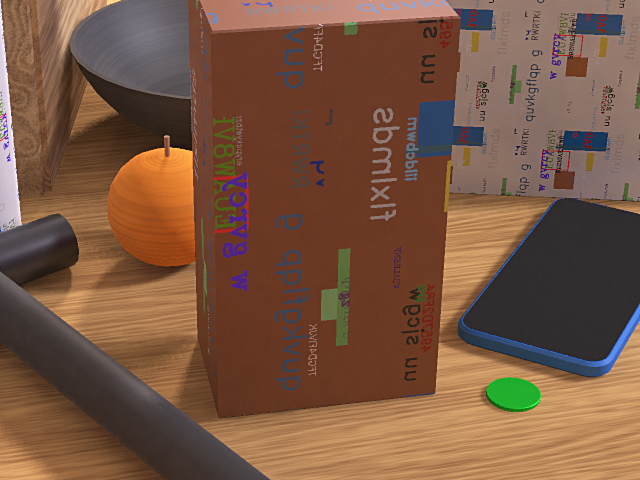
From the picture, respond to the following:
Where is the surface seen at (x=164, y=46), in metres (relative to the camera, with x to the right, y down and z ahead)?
(-0.096, -0.120, 0.903)

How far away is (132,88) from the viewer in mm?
772

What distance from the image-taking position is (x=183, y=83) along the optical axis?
0.90 metres

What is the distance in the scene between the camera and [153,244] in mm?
685

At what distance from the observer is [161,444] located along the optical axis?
1.816ft

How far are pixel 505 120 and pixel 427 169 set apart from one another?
20.7 centimetres

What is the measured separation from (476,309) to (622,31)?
173mm

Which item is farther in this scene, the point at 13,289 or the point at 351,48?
the point at 13,289

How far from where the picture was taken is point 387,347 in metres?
0.60

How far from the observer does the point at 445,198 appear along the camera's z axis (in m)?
0.57

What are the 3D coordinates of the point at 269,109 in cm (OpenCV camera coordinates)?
(-1.9, -4.8, 54.0)

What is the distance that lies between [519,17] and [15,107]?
0.26 m

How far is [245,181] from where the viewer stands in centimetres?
55.2

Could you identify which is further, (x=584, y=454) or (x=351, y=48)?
(x=584, y=454)

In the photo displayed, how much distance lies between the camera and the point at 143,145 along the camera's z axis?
0.83 m

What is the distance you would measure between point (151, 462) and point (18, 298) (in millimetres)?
119

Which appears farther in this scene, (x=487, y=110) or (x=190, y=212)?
(x=487, y=110)
